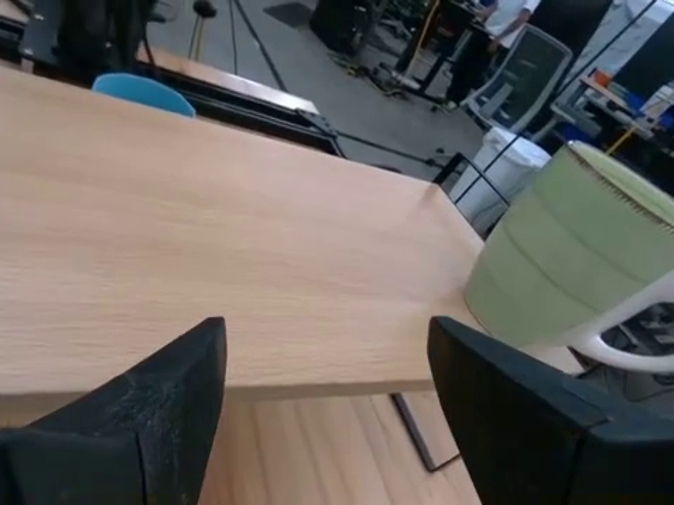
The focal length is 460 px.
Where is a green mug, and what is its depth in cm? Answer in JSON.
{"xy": [587, 267], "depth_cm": 22.4}
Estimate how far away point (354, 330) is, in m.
0.225
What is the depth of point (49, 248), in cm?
17.8
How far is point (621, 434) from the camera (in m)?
0.056
